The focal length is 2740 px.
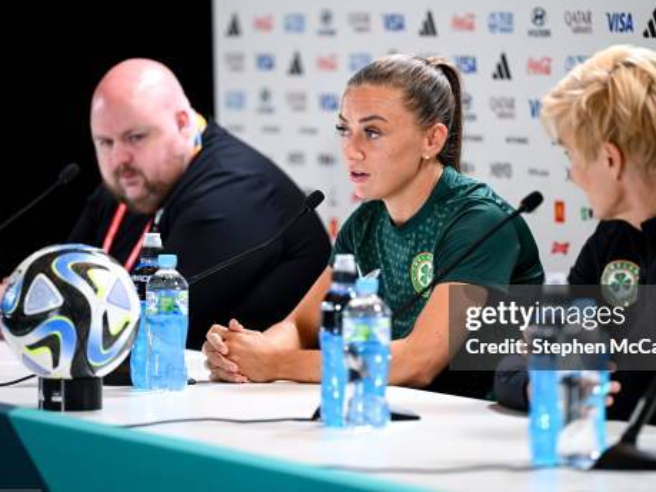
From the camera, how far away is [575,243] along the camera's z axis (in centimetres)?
875

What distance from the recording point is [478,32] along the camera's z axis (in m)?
9.32

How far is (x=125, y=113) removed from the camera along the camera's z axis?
7991 millimetres

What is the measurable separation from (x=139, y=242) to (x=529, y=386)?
11.5ft

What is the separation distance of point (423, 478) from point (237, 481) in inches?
15.3

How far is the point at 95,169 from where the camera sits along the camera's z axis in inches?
444

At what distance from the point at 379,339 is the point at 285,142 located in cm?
594

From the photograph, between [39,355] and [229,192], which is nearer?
[39,355]

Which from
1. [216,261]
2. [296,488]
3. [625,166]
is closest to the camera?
[296,488]

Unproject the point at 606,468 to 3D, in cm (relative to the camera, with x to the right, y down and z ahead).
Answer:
(42, 33, 410)

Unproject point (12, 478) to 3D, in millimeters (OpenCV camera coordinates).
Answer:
(-583, 428, 5070)

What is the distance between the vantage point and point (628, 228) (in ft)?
17.6

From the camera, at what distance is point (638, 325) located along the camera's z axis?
16.2 feet

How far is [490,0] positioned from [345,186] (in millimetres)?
1301

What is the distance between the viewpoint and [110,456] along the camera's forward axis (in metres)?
4.64

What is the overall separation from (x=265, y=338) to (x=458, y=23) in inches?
146

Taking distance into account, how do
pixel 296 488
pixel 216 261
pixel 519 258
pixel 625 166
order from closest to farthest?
pixel 296 488 < pixel 625 166 < pixel 519 258 < pixel 216 261

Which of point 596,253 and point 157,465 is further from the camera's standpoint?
point 596,253

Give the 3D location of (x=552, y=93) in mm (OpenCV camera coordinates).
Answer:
(413, -280, 5044)

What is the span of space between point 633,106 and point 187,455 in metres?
1.10

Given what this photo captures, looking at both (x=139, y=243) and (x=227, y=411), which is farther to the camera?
(x=139, y=243)

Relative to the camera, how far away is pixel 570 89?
5.00 m

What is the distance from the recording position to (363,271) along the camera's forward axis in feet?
21.4
